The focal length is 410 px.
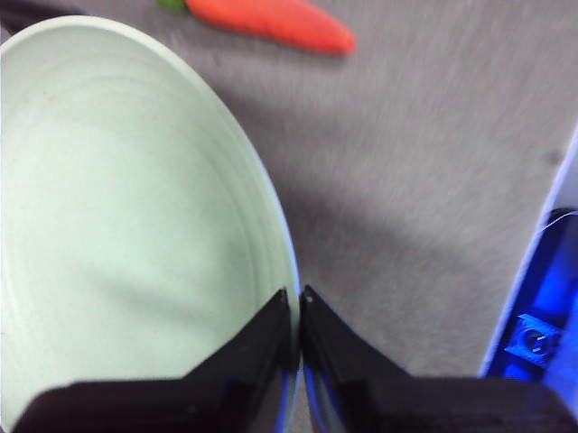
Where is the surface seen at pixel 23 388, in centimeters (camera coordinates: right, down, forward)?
(-12.5, 7.9, 18.9)

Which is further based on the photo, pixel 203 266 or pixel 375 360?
pixel 203 266

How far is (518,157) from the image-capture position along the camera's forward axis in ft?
0.82

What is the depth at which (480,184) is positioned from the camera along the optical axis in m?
0.26

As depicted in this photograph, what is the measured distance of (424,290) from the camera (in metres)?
0.26

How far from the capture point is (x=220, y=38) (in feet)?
1.09

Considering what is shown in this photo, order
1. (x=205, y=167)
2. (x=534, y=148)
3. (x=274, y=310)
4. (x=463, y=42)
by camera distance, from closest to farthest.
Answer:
(x=274, y=310) → (x=205, y=167) → (x=534, y=148) → (x=463, y=42)

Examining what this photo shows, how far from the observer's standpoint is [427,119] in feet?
0.89

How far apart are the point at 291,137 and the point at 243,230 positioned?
0.525ft

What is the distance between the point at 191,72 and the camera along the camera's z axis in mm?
137

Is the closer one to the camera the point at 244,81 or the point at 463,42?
the point at 463,42

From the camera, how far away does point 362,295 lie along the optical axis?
26.7cm

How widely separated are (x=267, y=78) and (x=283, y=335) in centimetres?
25.0

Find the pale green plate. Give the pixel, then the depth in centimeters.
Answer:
[116,207], 16.9 centimeters

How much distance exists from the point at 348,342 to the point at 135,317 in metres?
0.12

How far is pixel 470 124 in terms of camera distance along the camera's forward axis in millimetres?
262

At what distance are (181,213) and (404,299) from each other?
0.524 ft

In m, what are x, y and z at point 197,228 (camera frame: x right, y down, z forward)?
(-0.038, 0.004, 0.159)
